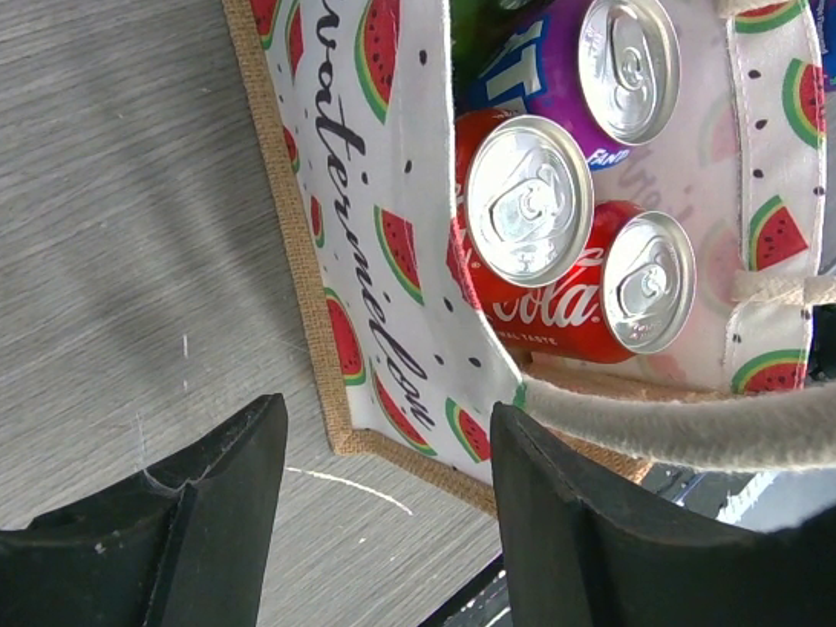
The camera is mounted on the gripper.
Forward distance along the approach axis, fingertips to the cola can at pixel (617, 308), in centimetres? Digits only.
6.7
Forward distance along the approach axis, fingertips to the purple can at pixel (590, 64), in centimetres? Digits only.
11.5
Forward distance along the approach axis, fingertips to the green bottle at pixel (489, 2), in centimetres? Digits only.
10.2
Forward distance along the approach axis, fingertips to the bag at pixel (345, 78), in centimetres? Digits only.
8.5
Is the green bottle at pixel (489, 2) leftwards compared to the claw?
Nope
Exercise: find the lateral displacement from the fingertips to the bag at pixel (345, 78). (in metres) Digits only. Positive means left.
+0.012
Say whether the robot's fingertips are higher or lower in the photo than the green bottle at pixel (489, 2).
Lower
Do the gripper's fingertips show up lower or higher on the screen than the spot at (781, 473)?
Higher
